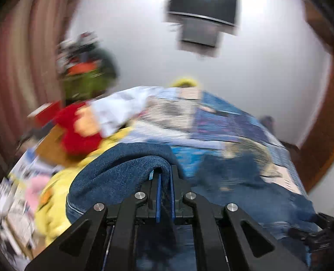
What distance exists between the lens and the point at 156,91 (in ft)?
2.533

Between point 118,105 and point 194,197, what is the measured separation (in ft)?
2.018

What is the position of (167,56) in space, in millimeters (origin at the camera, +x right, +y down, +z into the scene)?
(3, -862, 1288)

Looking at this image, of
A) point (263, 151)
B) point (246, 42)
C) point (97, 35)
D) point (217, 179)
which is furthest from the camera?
point (97, 35)

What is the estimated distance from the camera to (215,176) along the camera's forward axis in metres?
0.352

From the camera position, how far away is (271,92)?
4.003 feet

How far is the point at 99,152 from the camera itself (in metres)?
0.389

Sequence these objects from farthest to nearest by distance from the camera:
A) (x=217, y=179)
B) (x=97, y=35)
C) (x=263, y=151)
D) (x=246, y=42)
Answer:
(x=97, y=35), (x=246, y=42), (x=263, y=151), (x=217, y=179)

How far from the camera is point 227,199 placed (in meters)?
0.300

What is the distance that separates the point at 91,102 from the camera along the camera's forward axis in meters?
0.509

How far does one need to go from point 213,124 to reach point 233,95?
1.024 meters

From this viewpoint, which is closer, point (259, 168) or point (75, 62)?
point (259, 168)

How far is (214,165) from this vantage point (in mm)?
372

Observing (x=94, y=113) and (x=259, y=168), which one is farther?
(x=94, y=113)

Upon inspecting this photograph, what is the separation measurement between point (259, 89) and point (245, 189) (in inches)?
57.59

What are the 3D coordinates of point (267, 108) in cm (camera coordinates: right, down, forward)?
(129.7, -35.3, 134.6)

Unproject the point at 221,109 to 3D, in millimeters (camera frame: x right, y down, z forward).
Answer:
(315, -151, 716)

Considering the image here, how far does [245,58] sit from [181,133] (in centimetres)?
129.2

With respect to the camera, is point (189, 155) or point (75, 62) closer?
point (189, 155)

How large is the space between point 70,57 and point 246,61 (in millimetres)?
2107

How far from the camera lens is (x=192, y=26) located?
98.5 centimetres

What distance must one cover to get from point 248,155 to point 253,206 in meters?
0.159

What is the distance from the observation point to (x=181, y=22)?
40.44 inches
